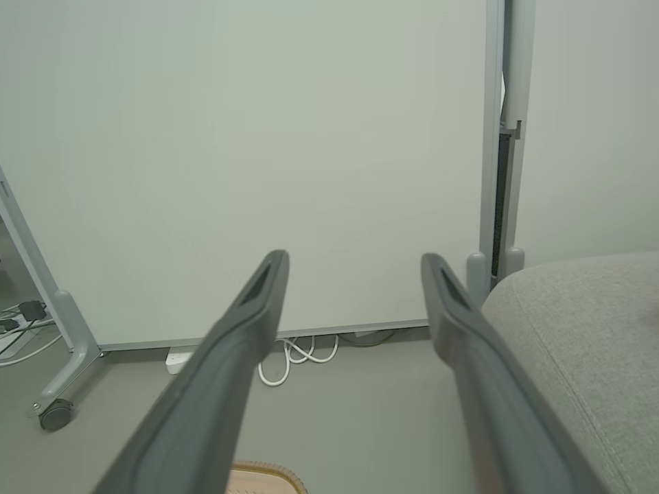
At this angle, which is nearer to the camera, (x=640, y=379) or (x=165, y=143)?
(x=640, y=379)

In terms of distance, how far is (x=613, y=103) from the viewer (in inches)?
21.54

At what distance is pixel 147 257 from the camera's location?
2.490ft

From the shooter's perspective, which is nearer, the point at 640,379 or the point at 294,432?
the point at 640,379

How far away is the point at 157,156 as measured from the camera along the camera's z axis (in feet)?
2.171

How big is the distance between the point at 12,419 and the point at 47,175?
577 mm

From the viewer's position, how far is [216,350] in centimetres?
7.6

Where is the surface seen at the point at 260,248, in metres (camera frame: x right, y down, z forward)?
(-0.145, 0.003, 0.725)

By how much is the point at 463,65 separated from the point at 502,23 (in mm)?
84

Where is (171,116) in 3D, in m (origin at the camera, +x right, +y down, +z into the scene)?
(-0.286, -0.237, 0.627)

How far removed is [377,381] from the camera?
2.415 feet

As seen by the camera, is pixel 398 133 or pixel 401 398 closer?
pixel 398 133

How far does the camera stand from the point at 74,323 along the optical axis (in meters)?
0.842

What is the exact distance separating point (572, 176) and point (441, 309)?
0.707 meters

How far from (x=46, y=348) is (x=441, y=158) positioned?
123.4cm

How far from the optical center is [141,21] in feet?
1.857

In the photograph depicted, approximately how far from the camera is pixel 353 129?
0.607m

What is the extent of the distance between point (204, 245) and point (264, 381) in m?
0.333

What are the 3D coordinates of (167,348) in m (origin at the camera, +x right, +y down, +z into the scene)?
(-0.443, 0.277, 0.956)

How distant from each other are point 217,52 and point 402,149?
0.357m

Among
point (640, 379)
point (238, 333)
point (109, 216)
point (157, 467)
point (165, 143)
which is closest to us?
point (157, 467)

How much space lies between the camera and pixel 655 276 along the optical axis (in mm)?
335

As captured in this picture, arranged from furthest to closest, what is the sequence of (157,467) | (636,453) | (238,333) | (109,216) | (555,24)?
(109,216) > (555,24) > (636,453) > (238,333) > (157,467)
